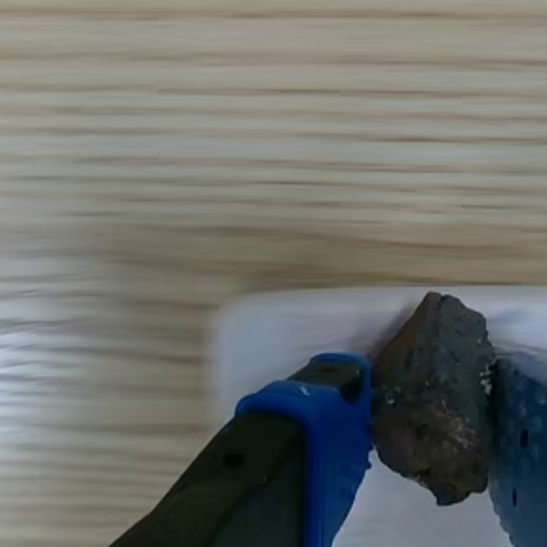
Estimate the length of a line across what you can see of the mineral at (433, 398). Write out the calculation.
Real span ≈ 2.0 cm
Edge pixels: (373, 396), (489, 400)
Span in pixels = √((489 − 373)² + (400 − 396)²) = 116 px
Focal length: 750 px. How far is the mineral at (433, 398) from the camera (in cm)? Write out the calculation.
Distance = focal length × real span ÷ span in pixels = 750 × 2.0 ÷ 116 = 12.9 cm
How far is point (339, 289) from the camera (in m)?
0.12
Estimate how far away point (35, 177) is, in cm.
11.8
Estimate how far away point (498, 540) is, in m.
0.13
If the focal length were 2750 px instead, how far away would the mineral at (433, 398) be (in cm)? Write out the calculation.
Distance = focal length × real span ÷ span in pixels = 2750 × 2.0 ÷ 116 = 47.4 cm
